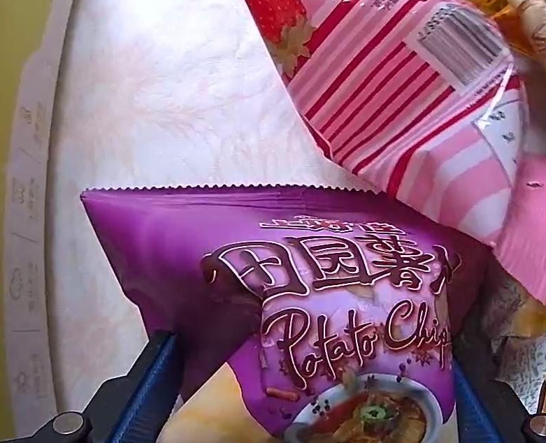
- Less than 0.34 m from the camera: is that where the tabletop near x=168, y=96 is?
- yes
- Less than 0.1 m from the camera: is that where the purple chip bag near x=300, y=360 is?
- yes
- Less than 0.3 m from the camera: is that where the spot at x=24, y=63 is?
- yes
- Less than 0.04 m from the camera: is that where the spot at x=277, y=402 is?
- no
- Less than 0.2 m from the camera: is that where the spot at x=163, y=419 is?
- yes
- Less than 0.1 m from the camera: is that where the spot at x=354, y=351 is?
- yes
